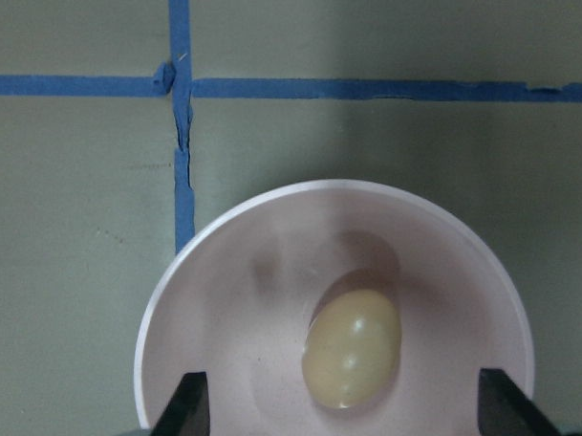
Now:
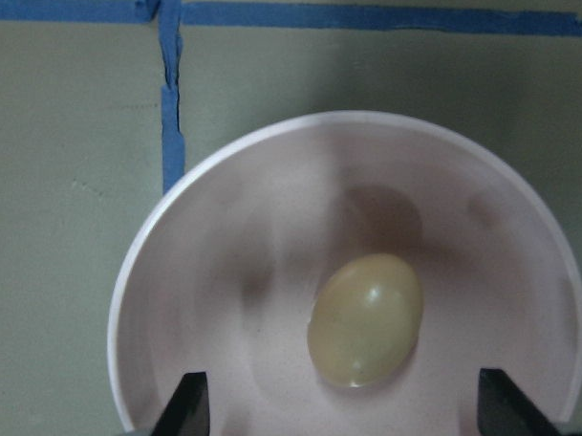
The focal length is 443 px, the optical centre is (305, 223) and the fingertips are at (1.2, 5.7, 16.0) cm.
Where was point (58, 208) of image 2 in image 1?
[84, 253]
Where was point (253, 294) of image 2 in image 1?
[254, 326]
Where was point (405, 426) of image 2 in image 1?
out of view
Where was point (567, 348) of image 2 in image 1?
[518, 370]
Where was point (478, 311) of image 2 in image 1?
[448, 340]
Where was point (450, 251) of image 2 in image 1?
[423, 287]
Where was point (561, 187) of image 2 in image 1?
[517, 229]
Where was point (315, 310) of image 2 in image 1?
[308, 340]
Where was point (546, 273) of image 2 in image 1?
[499, 306]
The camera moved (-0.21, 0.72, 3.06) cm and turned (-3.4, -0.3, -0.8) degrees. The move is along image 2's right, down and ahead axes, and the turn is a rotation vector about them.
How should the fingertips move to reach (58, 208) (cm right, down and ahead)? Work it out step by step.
Same point in image 1: (84, 253)
Lens distortion: small
Corrected for the turn = (84, 253) rotated by (3.4, 0.3, 0.8) degrees = (87, 224)
Parallax in x = 87 - 58 = 29 px
Pixels from centre = 87 - 305 = -218 px
Depth = (focal length * move right - pixels from centre * move ahead) / parallax = (443 * (-0.21) - (-218) * 3.06) / 29 = (-93.03 - (-667.08)) / 29 = 574.05 / 29 = 19.8 cm
Right of the camera = (x - centre x) * depth / focal length = (58 - 305) * 19.8 / 443 = -11.0 cm
Down from the camera = (y - centre y) * depth / focal length = (208 - 223) * 19.8 / 443 = -0.7 cm
From the fingertips = (right, down, depth) - fingertips = (-11.0, -0.7, 19.8) - (1.2, 5.7, 16.0) = (-12.2, -6.4, 3.8) cm
Between the fingers? no
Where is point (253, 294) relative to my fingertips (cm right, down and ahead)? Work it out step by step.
Same point in image 1: (254, 326)
Lens distortion: small
Corrected for the turn = (254, 326) rotated by (3.4, 0.3, 0.8) degrees = (256, 298)
Parallax in y = 298 - 294 = 4 px, too small to triangulate
Depth ≈ 19.9 cm
Right of the camera = (x - centre x) * depth / focal length = (253 - 305) * 19.9 / 443 = -2.3 cm
Down from the camera = (y - centre y) * depth / focal length = (294 - 223) * 19.9 / 443 = 3.2 cm
From the fingertips = (right, down, depth) - fingertips = (-2.3, 3.2, 19.9) - (1.2, 5.7, 16.0) = (-3.5, -2.5, 3.9) cm
Between the fingers? no
